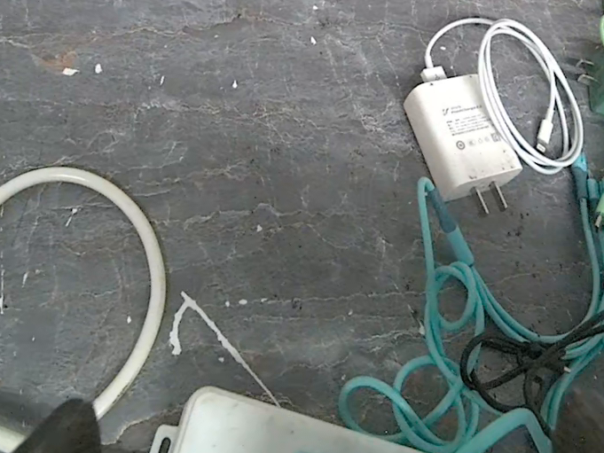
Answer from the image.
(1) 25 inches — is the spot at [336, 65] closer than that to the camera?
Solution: Yes
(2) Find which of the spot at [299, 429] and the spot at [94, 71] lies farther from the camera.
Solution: The spot at [94, 71]
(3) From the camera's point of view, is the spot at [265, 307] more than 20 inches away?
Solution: No
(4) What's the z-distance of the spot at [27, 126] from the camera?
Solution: Approximately 11.8 inches
